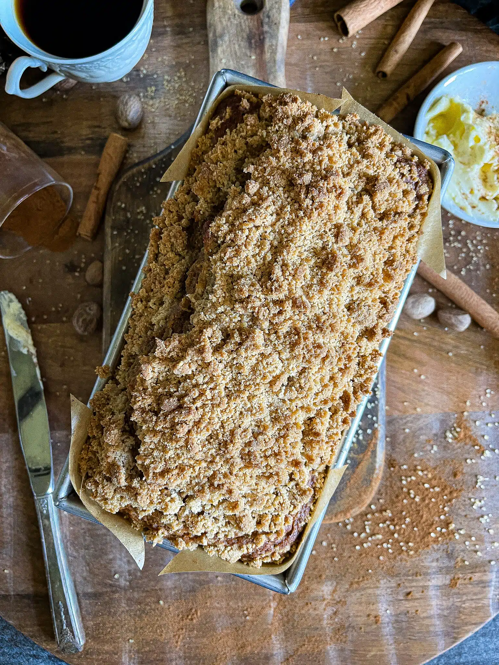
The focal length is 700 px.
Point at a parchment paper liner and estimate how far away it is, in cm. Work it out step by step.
Location: (332, 477)
Edge pixels: (139, 566), (368, 111)
Apparent size = √((368 - 139)² + (566 - 111)²) = 509 px
Real size ≈ 25.1 cm
Depth = focal length × real size / apparent size = 700 × 25.1 / 509 = 34.5 cm
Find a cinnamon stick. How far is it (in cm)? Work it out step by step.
Location: (102, 185)
Edge pixels: (84, 237), (119, 134)
Apparent size = √((119 - 84)² + (237 - 134)²) = 109 px
Real size ≈ 6.6 cm
Depth = focal length × real size / apparent size = 700 × 6.6 / 109 = 42.4 cm
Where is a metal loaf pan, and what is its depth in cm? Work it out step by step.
Location: (345, 444)
Edge pixels: (173, 548), (269, 85)
Apparent size = √((269 - 173)² + (548 - 85)²) = 473 px
Real size ≈ 24.1 cm
Depth = focal length × real size / apparent size = 700 × 24.1 / 473 = 35.7 cm
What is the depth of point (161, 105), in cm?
42.8
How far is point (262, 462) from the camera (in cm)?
33.0
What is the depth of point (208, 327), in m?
0.324
